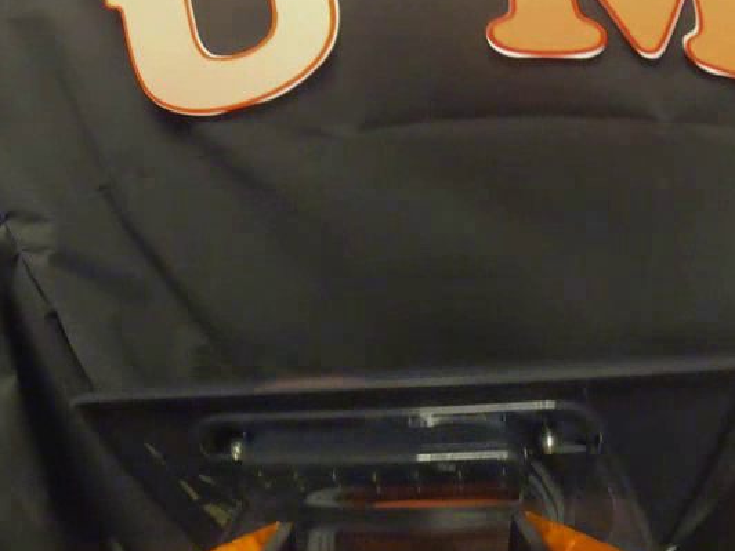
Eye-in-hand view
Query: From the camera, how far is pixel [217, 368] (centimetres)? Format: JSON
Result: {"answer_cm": 67.0}
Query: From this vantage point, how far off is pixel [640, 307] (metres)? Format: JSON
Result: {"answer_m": 0.454}
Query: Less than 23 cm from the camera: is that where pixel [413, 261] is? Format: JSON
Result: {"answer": false}
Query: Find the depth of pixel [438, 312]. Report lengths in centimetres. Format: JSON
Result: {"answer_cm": 52.5}
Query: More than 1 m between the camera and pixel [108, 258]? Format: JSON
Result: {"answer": false}
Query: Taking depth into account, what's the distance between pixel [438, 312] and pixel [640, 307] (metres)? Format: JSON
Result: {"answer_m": 0.241}
